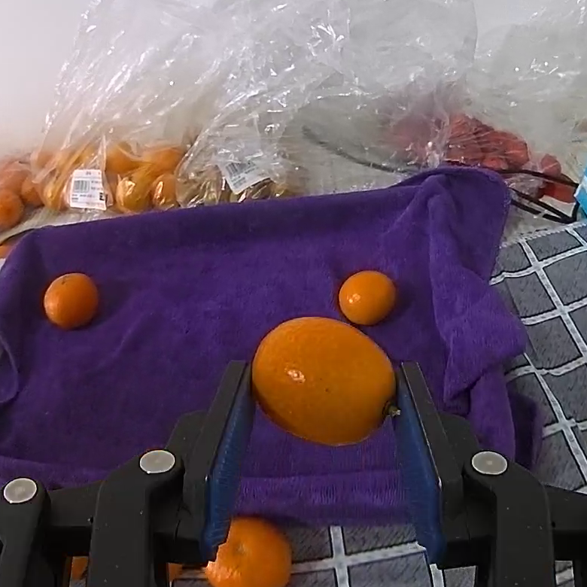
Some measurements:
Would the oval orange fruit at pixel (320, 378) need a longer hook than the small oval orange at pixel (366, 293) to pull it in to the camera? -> no
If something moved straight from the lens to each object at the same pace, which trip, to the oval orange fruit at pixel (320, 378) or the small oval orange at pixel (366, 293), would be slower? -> the small oval orange
